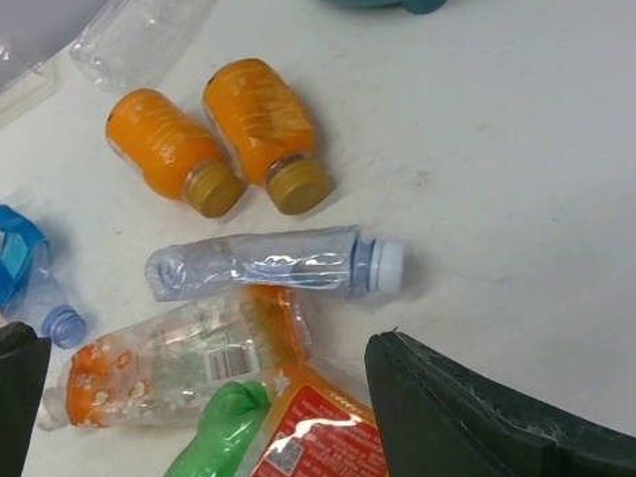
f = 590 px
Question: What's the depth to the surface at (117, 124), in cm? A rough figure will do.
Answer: about 45cm

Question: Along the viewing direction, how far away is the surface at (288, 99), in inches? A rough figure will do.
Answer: about 17in

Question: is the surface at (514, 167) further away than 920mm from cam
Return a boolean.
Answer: false

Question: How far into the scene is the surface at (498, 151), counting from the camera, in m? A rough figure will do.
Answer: about 0.40m

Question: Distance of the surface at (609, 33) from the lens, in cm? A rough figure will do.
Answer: about 41cm

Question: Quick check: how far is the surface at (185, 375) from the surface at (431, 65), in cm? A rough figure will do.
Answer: about 28cm

